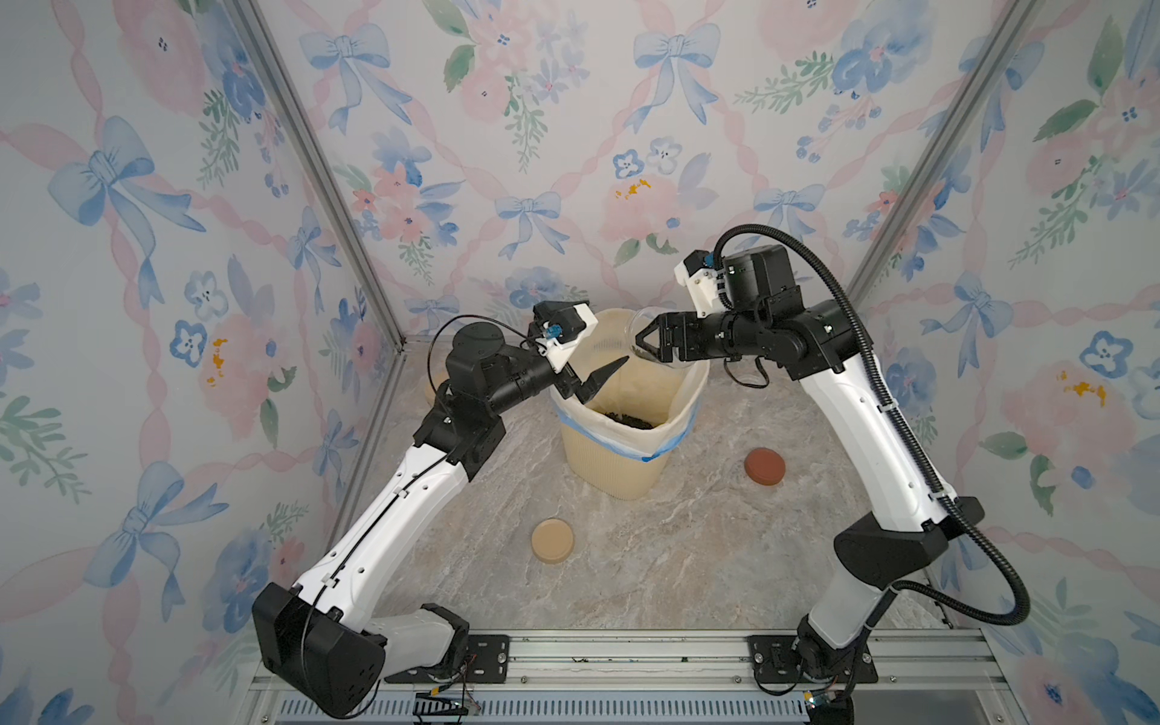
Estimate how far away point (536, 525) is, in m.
0.894
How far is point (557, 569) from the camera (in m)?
0.853
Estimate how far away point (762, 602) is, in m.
0.823
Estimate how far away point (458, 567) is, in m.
0.856
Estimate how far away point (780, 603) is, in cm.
81.9
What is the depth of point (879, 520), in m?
0.469
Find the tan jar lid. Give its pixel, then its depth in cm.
(553, 541), 86.7 cm
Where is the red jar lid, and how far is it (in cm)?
(766, 467), 97.6 cm
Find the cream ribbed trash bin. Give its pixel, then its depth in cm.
(620, 479), 96.8 cm
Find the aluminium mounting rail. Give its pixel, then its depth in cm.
(747, 675), 76.0 cm
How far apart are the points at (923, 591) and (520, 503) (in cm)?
67.3
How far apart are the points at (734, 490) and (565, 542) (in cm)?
37.7
